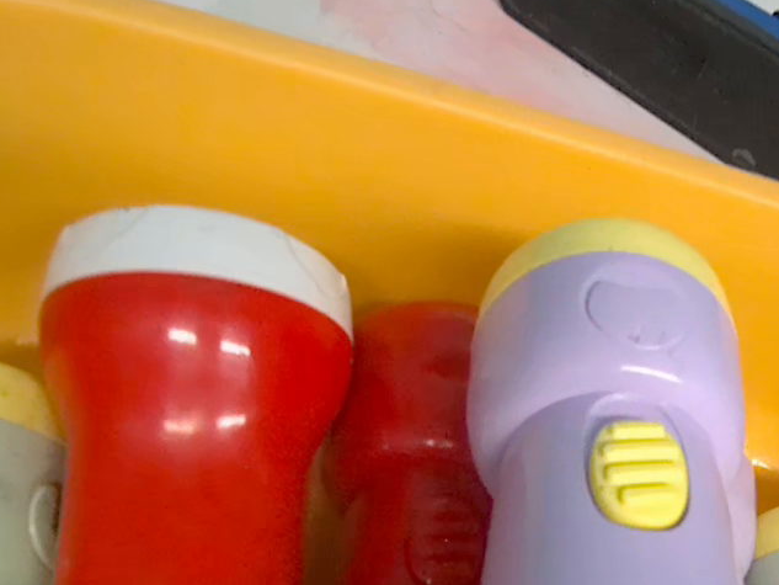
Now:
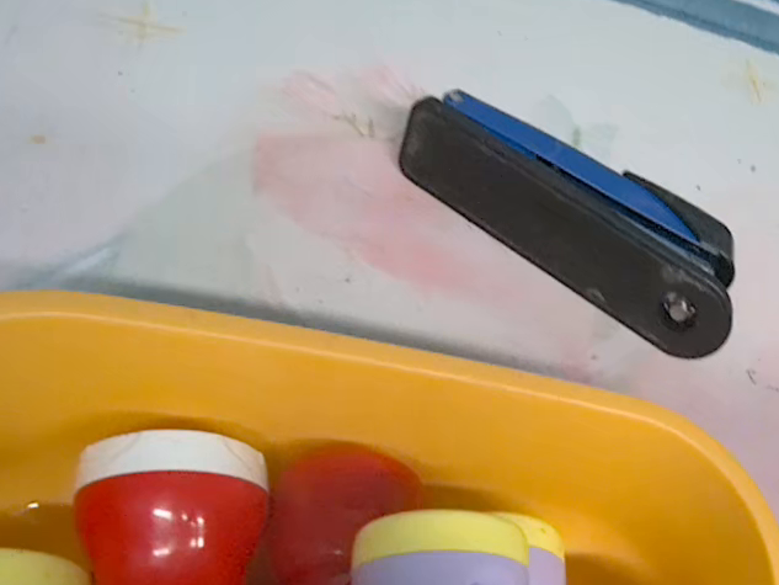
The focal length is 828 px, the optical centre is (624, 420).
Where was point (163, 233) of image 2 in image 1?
hidden
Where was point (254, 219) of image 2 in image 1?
[323, 40]
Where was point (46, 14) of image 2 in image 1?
out of view
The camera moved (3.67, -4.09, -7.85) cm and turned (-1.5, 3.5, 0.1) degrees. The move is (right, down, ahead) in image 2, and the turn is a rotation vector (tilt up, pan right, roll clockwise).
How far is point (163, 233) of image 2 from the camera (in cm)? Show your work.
In image 1: hidden, so can't triangulate
Estimated depth ≈ 30.3 cm
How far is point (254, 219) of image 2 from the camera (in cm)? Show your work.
In image 1: (323, 40)
Lens distortion: small, but non-square pixels can throw off triangulation
Estimated depth ≈ 32.0 cm
